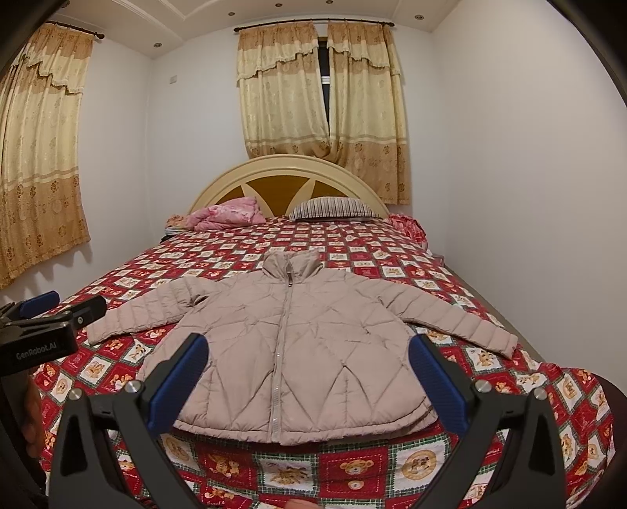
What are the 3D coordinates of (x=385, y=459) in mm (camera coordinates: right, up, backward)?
(98, -238, -212)

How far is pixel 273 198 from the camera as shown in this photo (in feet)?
6.383

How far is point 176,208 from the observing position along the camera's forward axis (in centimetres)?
205.9

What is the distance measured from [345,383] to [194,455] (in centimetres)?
24.0

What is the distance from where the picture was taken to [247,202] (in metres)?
1.822

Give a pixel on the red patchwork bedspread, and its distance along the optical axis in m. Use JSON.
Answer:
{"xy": [392, 251], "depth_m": 1.007}

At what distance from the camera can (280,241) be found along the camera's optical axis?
1.206m

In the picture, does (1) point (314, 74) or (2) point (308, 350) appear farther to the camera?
(1) point (314, 74)

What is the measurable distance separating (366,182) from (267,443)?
1.960 m

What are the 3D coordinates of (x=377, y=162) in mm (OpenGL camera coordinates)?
(593, 868, -1812)

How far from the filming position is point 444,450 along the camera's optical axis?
7.96 inches

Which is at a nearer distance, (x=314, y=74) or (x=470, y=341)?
(x=470, y=341)

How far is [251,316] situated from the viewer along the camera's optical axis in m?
0.486

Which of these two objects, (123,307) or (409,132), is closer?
(123,307)

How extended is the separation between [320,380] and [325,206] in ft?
4.790

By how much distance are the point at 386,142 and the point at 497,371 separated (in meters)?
1.897

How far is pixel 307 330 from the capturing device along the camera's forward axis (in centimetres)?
44.3

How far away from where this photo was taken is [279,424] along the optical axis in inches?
9.96
